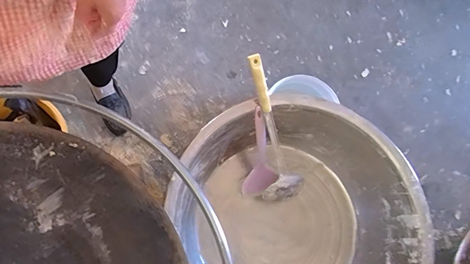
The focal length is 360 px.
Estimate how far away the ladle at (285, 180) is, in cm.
79.9
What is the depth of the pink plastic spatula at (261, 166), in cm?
83.9
